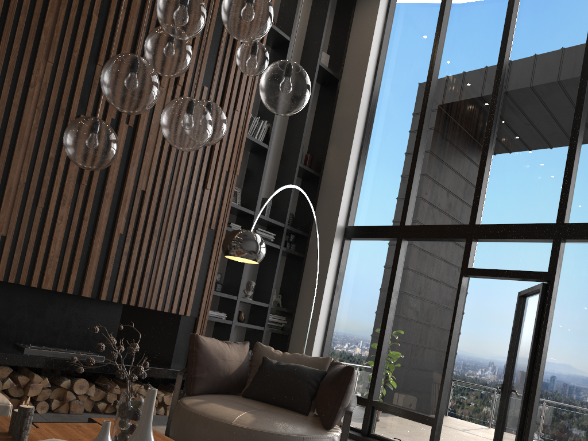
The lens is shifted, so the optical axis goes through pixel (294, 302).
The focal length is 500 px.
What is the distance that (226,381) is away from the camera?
169 inches

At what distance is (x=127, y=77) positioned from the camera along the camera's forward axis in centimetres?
201

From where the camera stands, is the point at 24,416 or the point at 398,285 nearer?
the point at 24,416

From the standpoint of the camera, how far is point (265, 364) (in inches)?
175

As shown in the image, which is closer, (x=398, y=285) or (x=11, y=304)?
(x=11, y=304)

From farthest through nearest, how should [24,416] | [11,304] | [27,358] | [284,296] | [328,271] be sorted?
[284,296], [328,271], [11,304], [27,358], [24,416]

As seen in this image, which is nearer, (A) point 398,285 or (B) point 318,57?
(A) point 398,285

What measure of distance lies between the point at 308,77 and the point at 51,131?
284 cm

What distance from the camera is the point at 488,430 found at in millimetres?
8930

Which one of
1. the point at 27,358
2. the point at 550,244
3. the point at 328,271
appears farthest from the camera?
the point at 328,271

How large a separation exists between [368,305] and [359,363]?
2.34ft

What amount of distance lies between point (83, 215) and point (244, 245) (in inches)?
70.5

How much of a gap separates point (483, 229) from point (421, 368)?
1598 millimetres

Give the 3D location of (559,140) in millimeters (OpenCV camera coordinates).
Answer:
(2583, -1573, 4900)

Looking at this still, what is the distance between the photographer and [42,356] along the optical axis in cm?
411

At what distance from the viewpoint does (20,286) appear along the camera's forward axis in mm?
4510

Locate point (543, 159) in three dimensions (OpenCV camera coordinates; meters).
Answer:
(2.47, -1.41, 4.97)

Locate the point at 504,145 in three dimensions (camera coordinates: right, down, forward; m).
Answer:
(2.21, -1.65, 5.28)

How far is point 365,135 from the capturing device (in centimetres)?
652

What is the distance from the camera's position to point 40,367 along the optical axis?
13.5 ft

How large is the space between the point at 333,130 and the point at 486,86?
1975 mm

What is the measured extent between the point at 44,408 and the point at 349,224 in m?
4.07

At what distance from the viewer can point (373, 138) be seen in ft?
21.5
